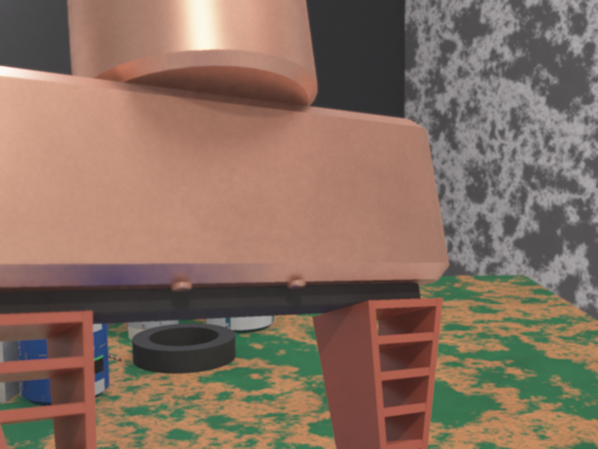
What distance is the spot at (557,132) from the camera at? Roughly is fine.
About 3682 millimetres.
What distance is the spot at (199,350) from the camera at? Roughly is fine.
About 818 millimetres.
Which is farther out, the spot at (176,366) or the spot at (31,55)?
The spot at (31,55).
Depth-wise, the spot at (163,349) or the spot at (83,150): which comes first?
The spot at (83,150).
Check: the spot at (218,67) nearer than 270 millimetres to camera?
Yes.
